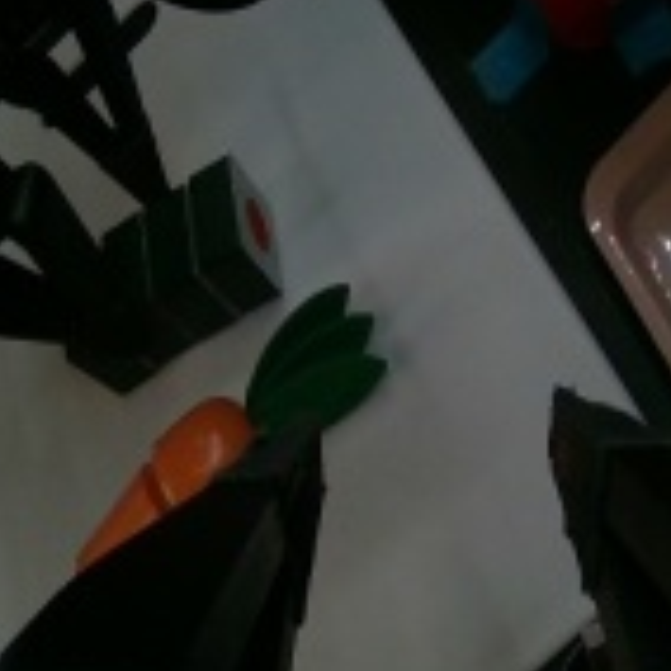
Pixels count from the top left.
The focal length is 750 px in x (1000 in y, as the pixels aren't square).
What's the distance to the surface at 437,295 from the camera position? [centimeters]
~29.6 centimeters.
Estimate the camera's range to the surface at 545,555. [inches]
~9.8 inches.
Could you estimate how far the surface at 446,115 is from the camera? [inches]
~12.6 inches.
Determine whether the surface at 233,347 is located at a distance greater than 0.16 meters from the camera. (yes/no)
Yes.
